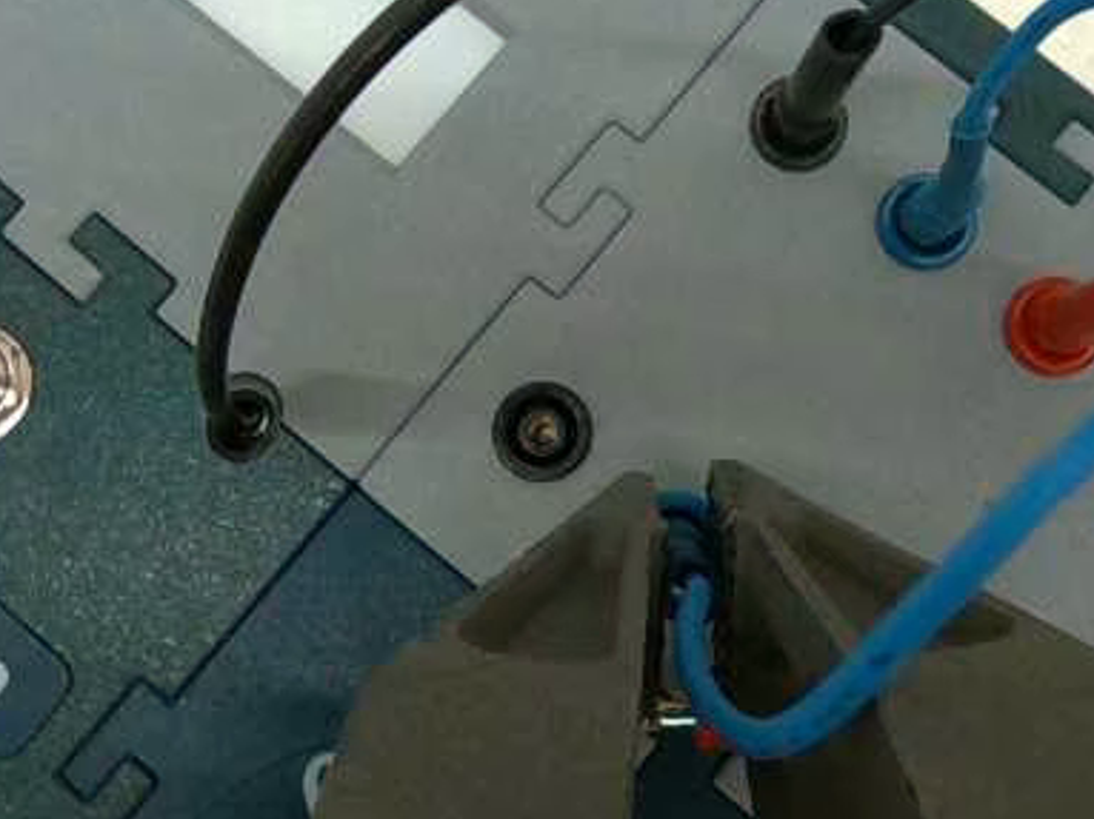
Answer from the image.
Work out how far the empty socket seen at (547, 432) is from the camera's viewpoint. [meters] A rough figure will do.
0.17
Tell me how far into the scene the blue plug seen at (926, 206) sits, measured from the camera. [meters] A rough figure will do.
0.16
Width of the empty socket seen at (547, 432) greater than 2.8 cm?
No.
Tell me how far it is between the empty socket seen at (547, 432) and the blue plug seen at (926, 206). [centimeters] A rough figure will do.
6
